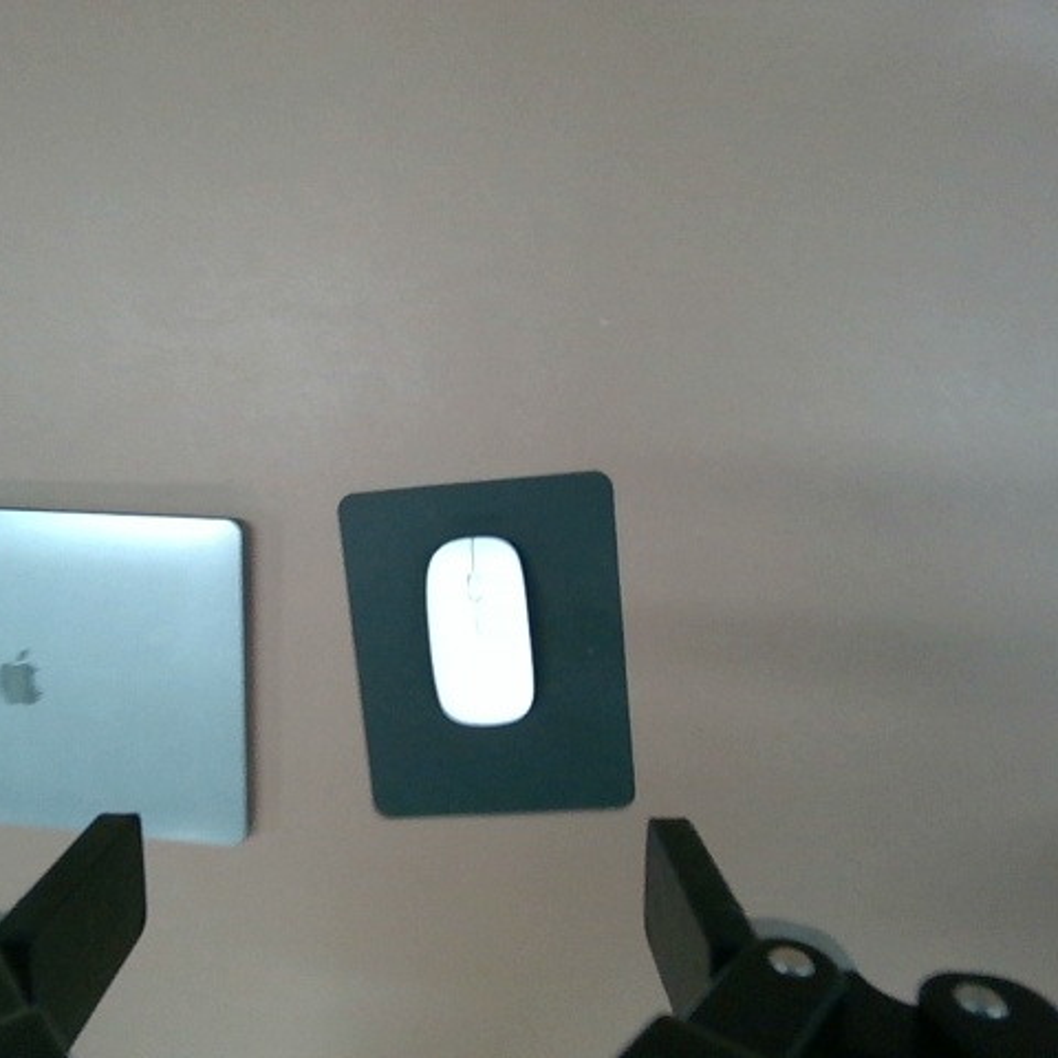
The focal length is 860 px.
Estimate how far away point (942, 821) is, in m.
0.50
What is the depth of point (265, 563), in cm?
52.8
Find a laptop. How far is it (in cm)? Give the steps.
Location: (16, 666)
Endpoints: (13, 823), (26, 513)
Apparent span = √((26 - 13)² + (823 - 513)²) = 310 px
Physical span ≈ 21.1 cm
Depth = focal length × physical span / apparent span = 860 × 21.1 / 310 = 58.5 cm
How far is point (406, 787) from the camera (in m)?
0.54
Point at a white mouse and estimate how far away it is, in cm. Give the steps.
Location: (477, 605)
Endpoints: (470, 539), (488, 726)
Apparent span = √((488 - 470)² + (726 - 539)²) = 188 px
Physical span ≈ 11.1 cm
Depth = focal length × physical span / apparent span = 860 × 11.1 / 188 = 50.8 cm
